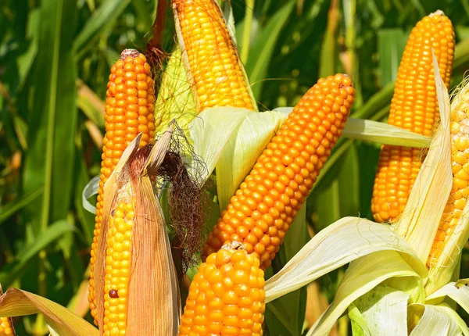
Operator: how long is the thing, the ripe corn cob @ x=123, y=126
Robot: About 8.0 in.
